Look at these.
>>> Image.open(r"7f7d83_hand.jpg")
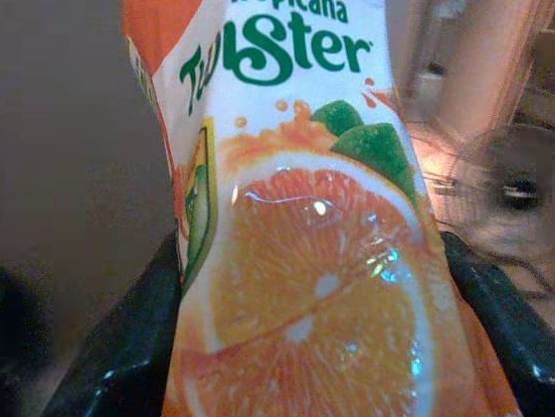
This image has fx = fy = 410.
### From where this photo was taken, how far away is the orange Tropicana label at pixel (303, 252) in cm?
6.0 cm.

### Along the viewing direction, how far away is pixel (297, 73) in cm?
6.7 cm.

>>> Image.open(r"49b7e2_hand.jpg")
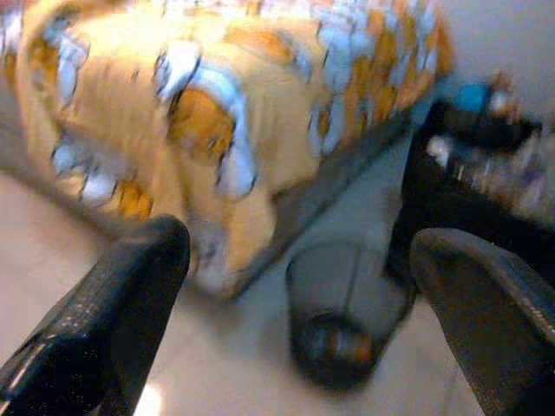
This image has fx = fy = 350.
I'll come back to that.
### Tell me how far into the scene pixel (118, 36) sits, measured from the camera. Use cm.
64.6 cm.

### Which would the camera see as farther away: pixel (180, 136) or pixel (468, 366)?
Pixel (180, 136).

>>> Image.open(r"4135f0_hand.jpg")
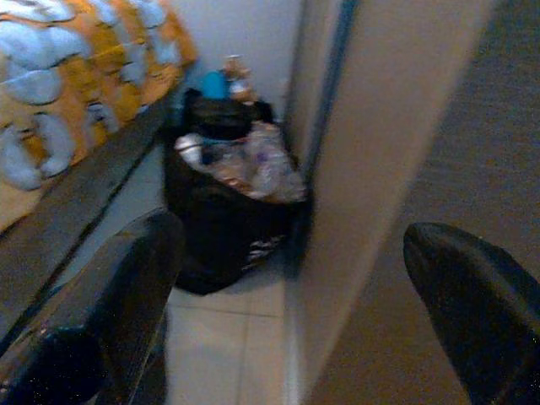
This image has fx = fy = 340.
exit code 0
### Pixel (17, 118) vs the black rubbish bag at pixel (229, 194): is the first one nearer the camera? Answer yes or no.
Yes.

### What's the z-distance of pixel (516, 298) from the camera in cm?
6.3 cm.

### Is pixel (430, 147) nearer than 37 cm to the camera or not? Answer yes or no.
Yes.

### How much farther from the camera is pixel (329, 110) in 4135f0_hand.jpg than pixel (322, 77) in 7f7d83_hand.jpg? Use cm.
77.3 cm.

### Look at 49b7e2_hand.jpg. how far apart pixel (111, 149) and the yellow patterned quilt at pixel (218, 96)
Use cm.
29.4 cm.

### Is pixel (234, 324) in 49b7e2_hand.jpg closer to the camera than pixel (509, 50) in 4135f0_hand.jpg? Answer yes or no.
No.

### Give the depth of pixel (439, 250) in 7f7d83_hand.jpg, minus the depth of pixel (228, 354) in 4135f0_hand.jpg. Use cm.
-76.6 cm.

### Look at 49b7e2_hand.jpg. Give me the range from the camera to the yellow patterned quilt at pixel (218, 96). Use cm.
57.0 cm.

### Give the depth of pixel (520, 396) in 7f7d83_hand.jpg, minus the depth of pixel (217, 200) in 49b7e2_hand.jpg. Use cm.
-57.7 cm.

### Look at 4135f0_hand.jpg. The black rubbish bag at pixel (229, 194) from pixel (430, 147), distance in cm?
59.0 cm.

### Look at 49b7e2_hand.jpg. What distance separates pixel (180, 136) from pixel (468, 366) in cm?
58.3 cm.

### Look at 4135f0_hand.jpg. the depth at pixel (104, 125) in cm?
94.7 cm.

